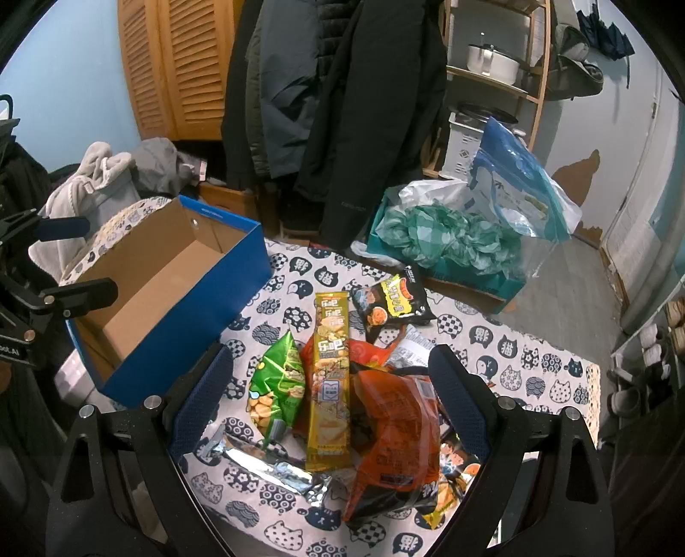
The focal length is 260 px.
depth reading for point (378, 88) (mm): 367
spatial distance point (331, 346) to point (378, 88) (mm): 418
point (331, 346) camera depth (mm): 295
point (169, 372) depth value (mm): 281
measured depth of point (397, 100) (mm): 372
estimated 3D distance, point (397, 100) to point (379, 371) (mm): 423
